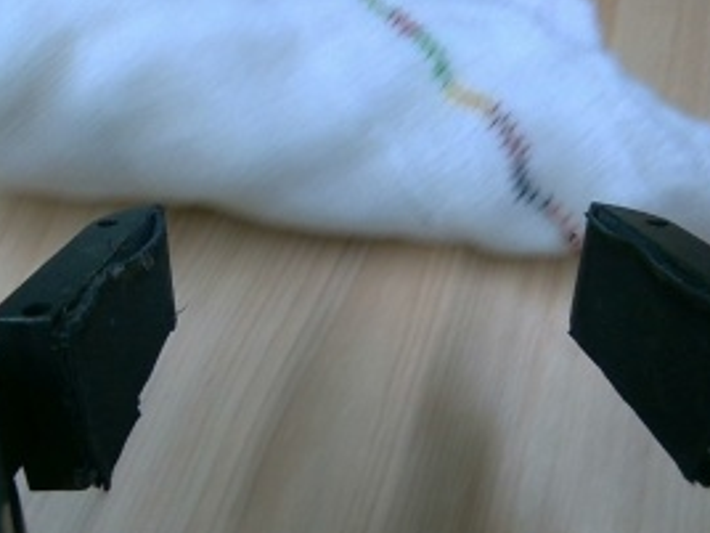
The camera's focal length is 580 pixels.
Where along the depth axis is the spot at <282, 417>, counting from the camera? -> 13 centimeters
what's the real distance the spot at <239, 59> to the spot at <282, 417> -> 8 centimeters
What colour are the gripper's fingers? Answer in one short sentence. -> The gripper's fingers are black.
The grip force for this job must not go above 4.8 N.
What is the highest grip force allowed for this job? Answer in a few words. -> 4.8 N at most
The spot at <512, 258> and the cloth at <305, 107>: which is further from the camera? -> the spot at <512, 258>
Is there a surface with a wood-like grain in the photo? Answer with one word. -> Yes
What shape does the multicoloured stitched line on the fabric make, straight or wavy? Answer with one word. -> Wavy
